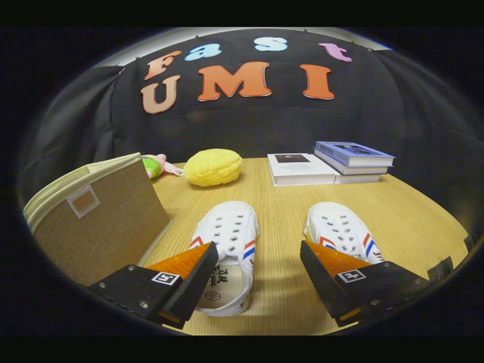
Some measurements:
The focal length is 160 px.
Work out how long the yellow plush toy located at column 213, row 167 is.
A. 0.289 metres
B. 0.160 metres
B
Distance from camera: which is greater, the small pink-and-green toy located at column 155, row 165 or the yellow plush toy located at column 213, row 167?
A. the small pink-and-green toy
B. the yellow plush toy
A
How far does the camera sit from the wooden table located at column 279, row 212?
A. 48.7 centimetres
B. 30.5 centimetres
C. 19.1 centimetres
B
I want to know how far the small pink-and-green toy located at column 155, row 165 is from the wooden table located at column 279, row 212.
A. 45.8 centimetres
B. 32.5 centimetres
A
